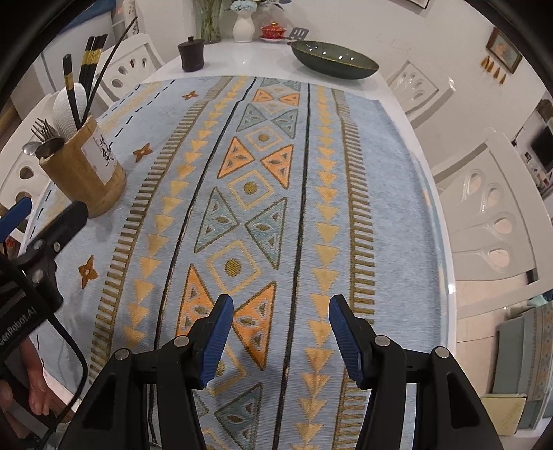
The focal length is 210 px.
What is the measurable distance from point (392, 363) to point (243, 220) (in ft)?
0.655

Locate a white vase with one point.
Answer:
(241, 24)

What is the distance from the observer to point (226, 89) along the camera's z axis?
361 millimetres

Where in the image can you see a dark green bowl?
[331,62]

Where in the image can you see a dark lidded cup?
(192,53)

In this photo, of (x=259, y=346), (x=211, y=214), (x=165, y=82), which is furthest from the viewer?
(x=165, y=82)

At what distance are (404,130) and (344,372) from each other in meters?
0.484

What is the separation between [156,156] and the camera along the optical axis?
0.855ft

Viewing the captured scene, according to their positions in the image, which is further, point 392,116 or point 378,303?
point 392,116

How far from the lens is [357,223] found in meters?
0.238

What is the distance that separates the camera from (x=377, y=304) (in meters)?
0.201

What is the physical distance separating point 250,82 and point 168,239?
40.4 cm

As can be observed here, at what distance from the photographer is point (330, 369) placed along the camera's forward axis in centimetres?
17.3

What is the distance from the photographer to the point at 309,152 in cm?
28.0

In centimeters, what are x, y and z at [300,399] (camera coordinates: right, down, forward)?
(2.1, 14.4, 16.0)

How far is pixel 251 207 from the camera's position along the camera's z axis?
238 mm

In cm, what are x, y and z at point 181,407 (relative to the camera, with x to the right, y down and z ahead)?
(-2.9, 5.0, 4.6)

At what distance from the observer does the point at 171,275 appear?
19.8 centimetres

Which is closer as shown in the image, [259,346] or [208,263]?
[259,346]

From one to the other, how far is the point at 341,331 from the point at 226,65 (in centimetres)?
67.3
